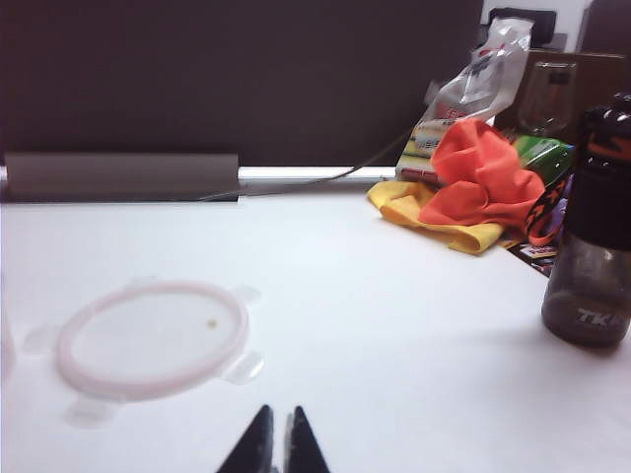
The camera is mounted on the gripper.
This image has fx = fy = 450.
[request] How much distance separates the camera from the spot at pixel (215, 23)? [centimetres] Just the number.
[reply] 66.3
[request] How far back from the lens is the spot at pixel (71, 66)? [centimetres] Just the number.
[reply] 66.3
[request] 42 centimetres — is the spot at pixel (446, 411) closer than that to the camera? (Y/N)
[reply] Y.
[request] Kindly provide the distance between the spot at pixel (197, 390) and the spot at pixel (535, 51). [centimetres] Just the number.
[reply] 64.8
[request] Depth reading at the spot at pixel (197, 390)? [centimetres] Just the number.
[reply] 32.6
